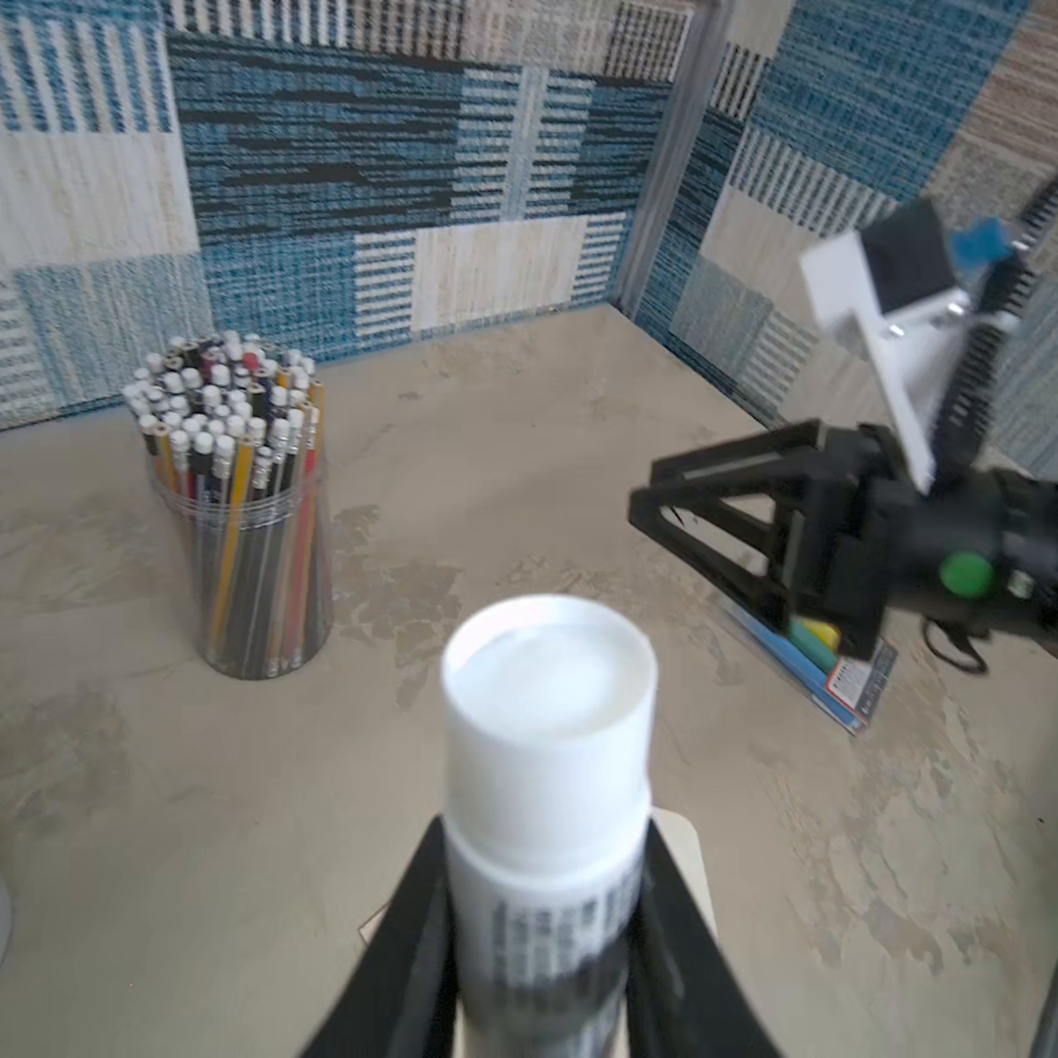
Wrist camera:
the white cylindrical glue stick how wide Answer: 23 millimetres
